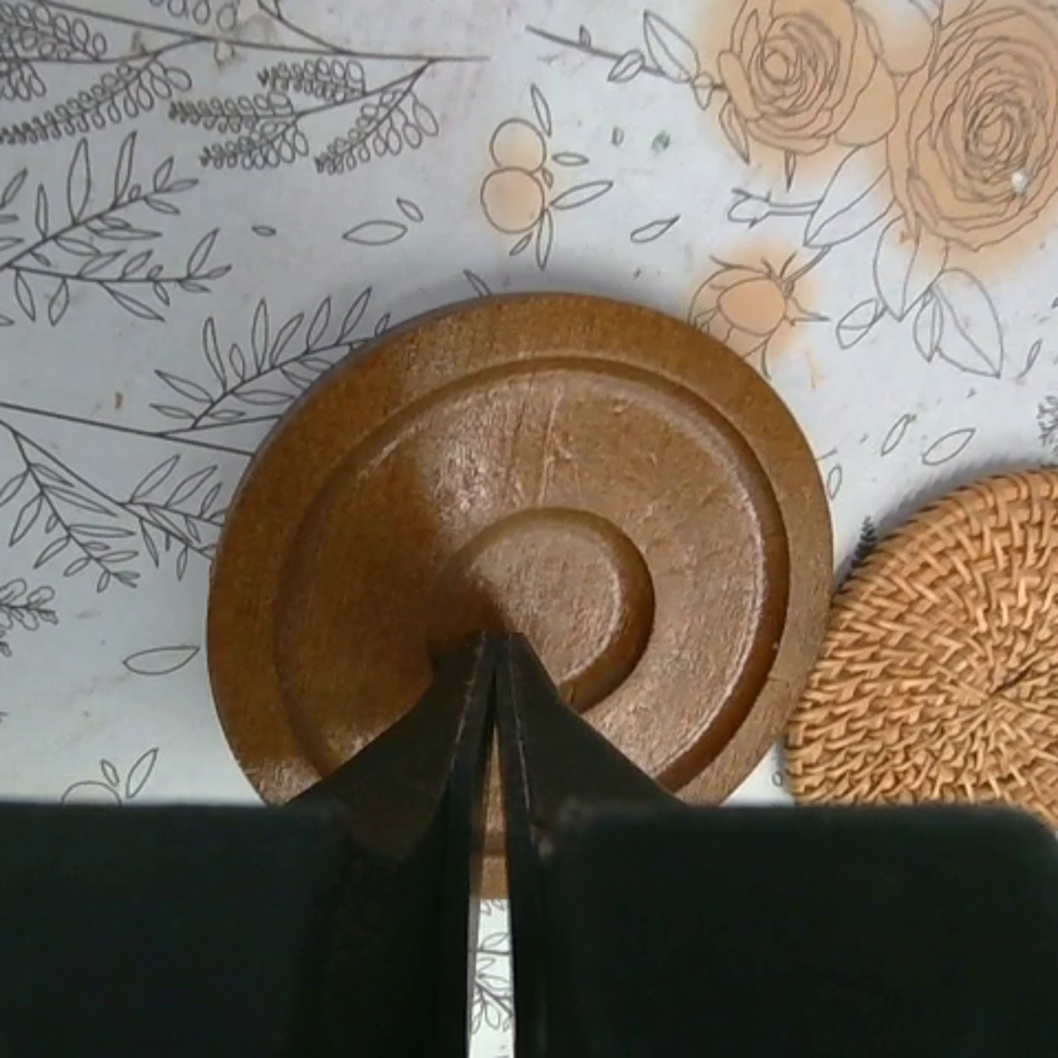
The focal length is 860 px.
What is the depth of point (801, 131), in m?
0.14
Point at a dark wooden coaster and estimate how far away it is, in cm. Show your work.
Location: (558, 468)
Endpoints: (221, 548), (829, 548)
Span in pixels = 829 - 221 = 608 px
Actual span ≈ 10.5 cm
Distance from the camera = focal length * actual span / span in pixels = 860 * 10.5 / 608 = 14.9 cm
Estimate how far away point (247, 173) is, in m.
0.12
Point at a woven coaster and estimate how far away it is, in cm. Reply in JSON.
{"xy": [995, 671], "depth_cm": 18.2}
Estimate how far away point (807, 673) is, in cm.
16.4
